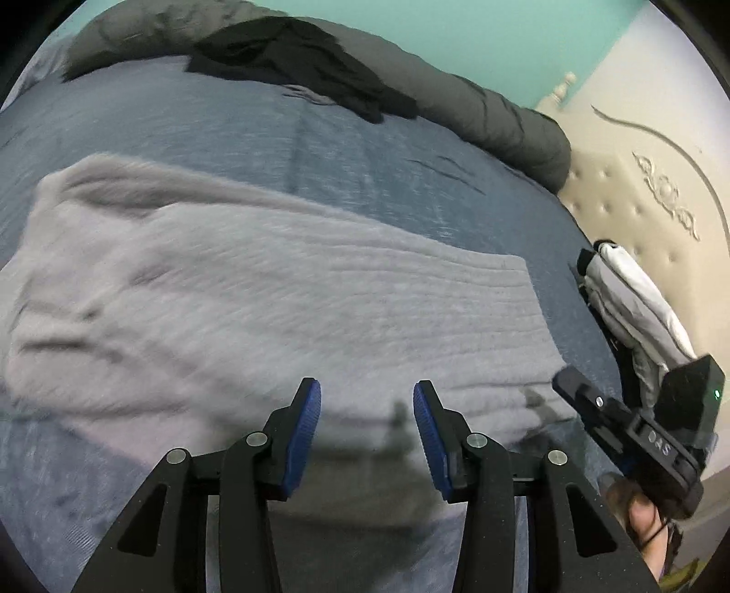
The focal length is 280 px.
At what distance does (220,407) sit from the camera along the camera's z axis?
0.421 feet

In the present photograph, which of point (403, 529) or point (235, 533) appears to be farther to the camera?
point (403, 529)

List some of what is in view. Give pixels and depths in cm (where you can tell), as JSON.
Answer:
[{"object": "tufted headboard", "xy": [639, 215]}, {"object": "dark grey duvet", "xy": [516, 119], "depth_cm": 65.6}, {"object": "grey ribbed sweater", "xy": [256, 292], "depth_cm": 16.8}, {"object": "black garment", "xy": [301, 59]}, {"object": "blue-grey bedspread", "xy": [365, 151], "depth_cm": 36.6}]

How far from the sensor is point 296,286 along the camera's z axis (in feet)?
0.603

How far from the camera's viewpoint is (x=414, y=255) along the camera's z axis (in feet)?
0.817

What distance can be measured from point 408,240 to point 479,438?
0.208 meters

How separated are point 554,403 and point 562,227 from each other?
69.9 cm

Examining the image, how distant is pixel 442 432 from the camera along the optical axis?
83 millimetres

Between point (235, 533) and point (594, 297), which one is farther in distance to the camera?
point (594, 297)

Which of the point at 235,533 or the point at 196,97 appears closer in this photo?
the point at 235,533

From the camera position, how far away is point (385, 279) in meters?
0.220

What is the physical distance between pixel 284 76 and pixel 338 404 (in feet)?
1.901

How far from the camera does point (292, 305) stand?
0.177 m

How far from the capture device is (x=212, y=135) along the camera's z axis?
0.240 metres

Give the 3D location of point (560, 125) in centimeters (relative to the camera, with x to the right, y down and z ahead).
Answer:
(80.3, -77.7, 77.2)

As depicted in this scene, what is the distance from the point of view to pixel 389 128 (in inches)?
18.96

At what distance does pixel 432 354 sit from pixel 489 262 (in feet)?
0.508

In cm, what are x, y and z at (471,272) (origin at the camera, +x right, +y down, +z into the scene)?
(10.8, -4.2, 27.4)
